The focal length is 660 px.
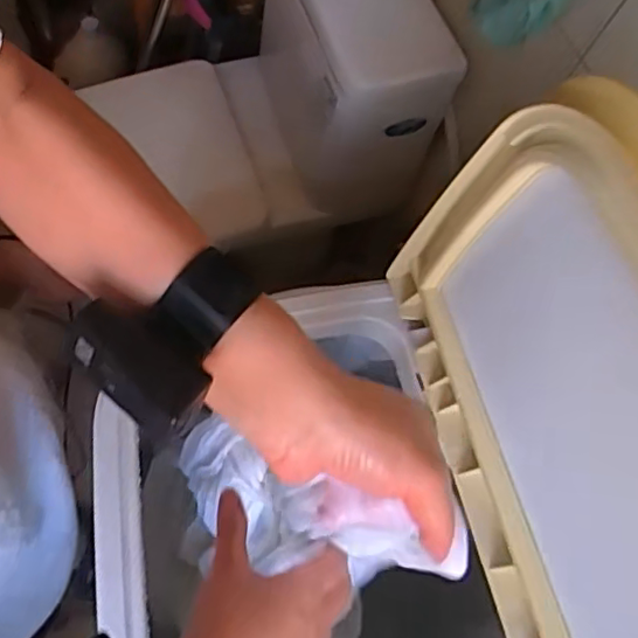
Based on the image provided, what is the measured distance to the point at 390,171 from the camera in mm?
1011

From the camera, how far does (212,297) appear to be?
1.063 ft

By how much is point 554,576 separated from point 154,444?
472 mm

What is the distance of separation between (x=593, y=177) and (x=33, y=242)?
0.30m

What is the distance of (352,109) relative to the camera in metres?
0.86

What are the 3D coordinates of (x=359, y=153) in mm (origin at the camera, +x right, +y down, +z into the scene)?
(58, -245, 954)

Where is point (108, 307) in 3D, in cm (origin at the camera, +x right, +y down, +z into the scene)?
(-10.3, -0.6, 31.8)

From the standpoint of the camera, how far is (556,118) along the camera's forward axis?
37.5cm

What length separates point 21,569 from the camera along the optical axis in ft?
2.34

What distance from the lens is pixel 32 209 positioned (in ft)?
1.05

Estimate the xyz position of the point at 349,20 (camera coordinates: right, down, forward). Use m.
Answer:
(0.043, -0.400, 0.840)

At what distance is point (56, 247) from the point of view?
331 mm

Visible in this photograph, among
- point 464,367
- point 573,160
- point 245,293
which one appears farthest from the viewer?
point 464,367

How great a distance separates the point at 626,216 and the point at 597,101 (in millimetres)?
60

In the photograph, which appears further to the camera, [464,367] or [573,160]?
[464,367]

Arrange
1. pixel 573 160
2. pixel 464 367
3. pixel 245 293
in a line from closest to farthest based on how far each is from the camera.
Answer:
pixel 245 293 → pixel 573 160 → pixel 464 367

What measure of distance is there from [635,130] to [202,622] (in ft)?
1.15

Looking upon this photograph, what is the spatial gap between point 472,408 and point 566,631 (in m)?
0.15

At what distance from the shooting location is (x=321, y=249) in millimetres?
1227

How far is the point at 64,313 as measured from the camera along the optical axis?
897 mm

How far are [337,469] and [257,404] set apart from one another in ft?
0.16
